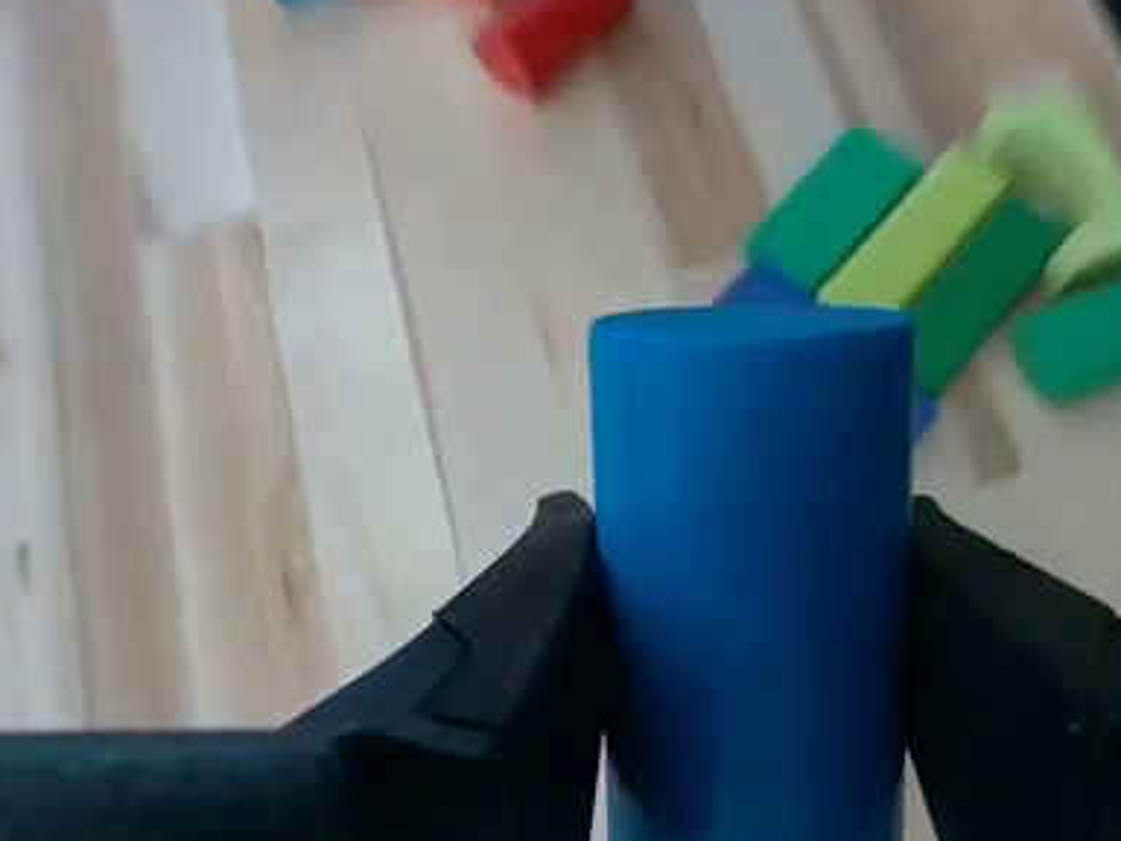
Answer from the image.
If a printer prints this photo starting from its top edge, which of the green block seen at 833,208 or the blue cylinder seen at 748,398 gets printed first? The green block
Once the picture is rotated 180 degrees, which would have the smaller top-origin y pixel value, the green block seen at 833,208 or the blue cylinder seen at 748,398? The blue cylinder
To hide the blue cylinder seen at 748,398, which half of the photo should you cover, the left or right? Right
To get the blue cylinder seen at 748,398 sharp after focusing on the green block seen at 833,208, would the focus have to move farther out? No
